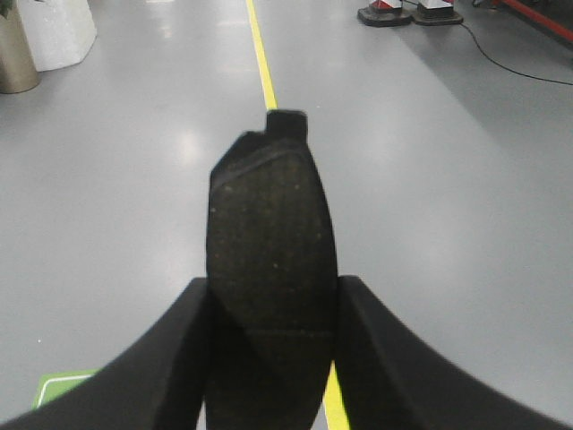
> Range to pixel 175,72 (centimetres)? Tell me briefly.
From the lens, pixel 175,72 is about 276.6 centimetres away.
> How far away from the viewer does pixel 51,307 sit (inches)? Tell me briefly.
The camera sees pixel 51,307 at a depth of 53.1 inches.
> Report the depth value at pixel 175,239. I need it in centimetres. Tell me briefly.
Pixel 175,239 appears at a camera distance of 157.1 centimetres.
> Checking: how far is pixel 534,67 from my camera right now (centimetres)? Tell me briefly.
Relative to the camera, pixel 534,67 sits at a depth of 267.1 centimetres.
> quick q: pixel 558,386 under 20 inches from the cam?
No.
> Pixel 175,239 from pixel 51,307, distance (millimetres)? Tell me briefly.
The segment joining pixel 175,239 and pixel 51,307 has a length of 432 millimetres.
